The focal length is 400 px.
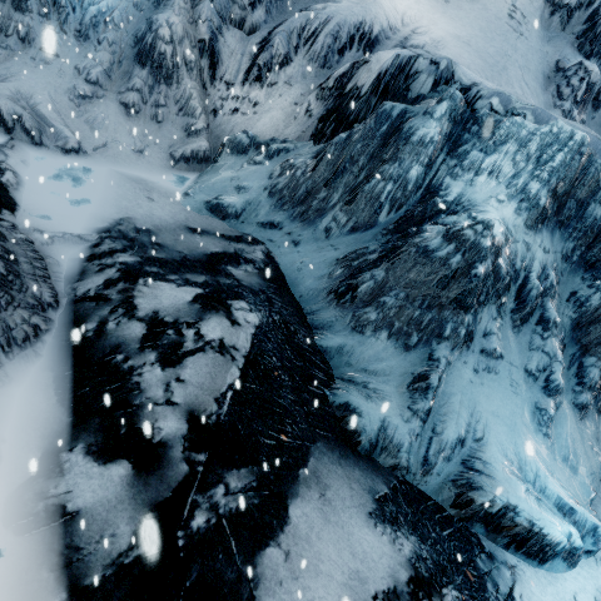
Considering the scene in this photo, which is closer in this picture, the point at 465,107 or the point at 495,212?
the point at 495,212

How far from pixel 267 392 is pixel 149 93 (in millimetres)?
9607

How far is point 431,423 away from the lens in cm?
723

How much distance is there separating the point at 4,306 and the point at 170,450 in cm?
335

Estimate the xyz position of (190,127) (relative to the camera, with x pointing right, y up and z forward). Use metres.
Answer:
(-3.16, 4.93, 11.69)

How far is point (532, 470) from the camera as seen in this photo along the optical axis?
7414 millimetres

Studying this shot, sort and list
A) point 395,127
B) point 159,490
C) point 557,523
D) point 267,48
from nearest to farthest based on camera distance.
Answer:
point 159,490 → point 557,523 → point 395,127 → point 267,48

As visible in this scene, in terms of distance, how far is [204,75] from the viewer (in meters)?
12.0

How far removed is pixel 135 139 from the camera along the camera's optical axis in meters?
11.1

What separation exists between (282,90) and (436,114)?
491cm

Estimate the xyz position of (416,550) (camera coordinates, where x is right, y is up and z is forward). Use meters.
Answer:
(1.58, -3.44, 5.36)

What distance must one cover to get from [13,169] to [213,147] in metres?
5.41

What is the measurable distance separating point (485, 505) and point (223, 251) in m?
6.88

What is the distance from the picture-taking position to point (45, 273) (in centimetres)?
675

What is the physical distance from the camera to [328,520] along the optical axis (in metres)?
5.23

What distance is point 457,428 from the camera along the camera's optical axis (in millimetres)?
7257

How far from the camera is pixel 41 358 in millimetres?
5830

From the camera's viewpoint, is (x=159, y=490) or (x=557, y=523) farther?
(x=557, y=523)

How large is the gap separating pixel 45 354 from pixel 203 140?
8.06 metres

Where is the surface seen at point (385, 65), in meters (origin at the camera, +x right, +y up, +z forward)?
(2.02, 5.63, 10.12)

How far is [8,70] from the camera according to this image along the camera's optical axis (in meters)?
10.1

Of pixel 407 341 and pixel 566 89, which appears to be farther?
pixel 566 89

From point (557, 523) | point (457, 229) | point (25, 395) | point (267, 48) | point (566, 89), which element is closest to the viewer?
point (25, 395)
